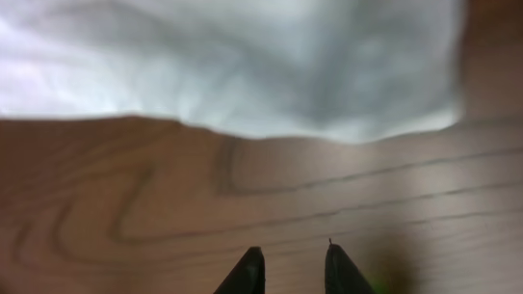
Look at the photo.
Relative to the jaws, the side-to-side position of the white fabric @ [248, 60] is 0.022 m left.
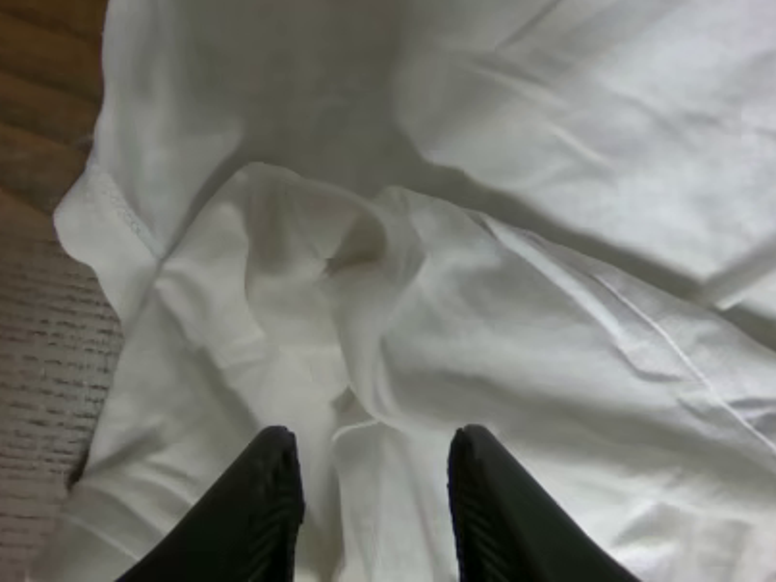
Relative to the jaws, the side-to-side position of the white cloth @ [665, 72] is 0.082 m right.
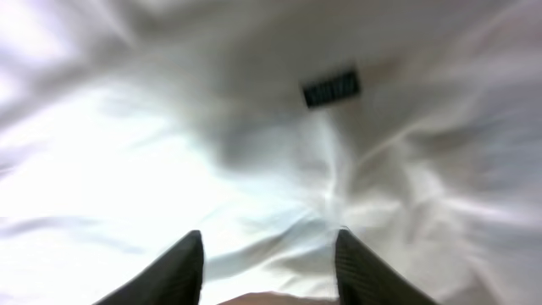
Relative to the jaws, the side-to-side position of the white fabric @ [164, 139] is 0.048 m left.
